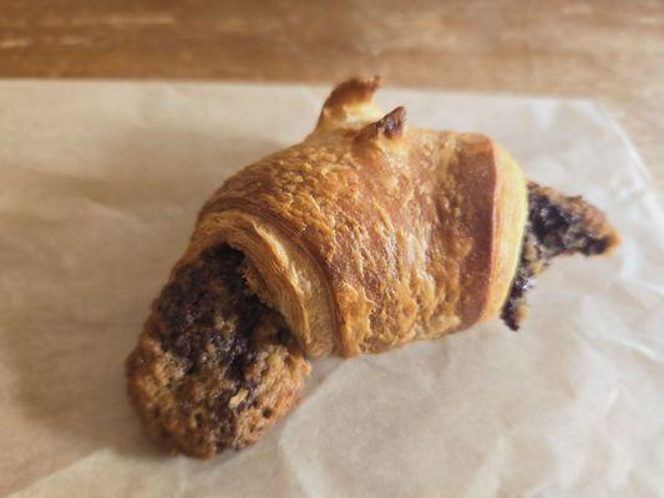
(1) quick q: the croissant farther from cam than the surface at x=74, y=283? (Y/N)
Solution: N
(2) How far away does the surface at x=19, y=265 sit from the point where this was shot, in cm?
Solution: 31.7
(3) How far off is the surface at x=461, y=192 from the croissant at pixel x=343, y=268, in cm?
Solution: 4.2
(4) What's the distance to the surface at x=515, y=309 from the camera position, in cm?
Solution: 29.6
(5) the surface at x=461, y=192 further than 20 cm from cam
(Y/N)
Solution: Y
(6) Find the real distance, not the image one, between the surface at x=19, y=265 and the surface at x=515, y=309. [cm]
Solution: 15.1
